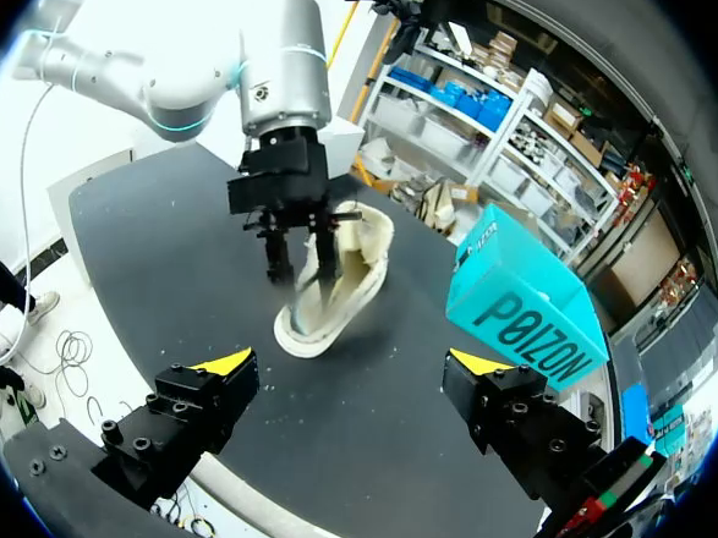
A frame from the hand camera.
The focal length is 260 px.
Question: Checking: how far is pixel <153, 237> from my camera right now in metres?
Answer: 0.33 m

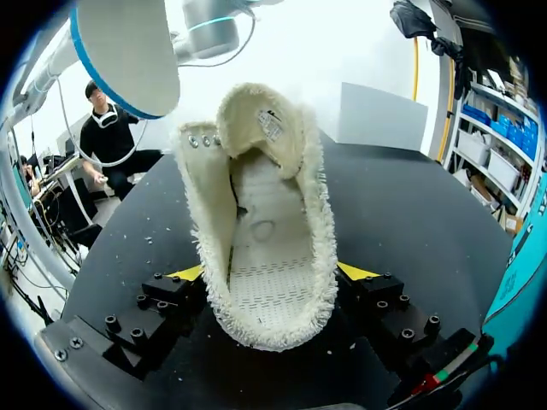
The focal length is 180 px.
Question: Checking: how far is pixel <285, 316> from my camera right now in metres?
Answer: 0.09 m

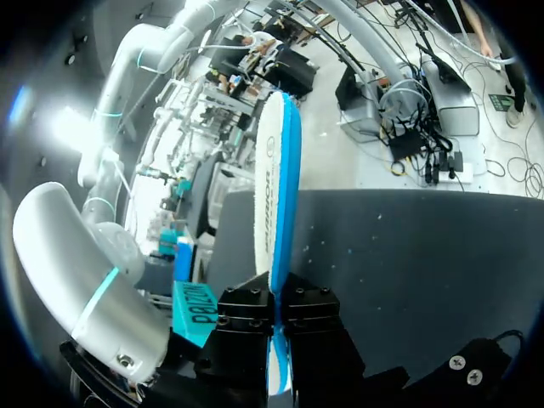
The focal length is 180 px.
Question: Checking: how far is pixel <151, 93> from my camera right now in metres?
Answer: 3.27 m

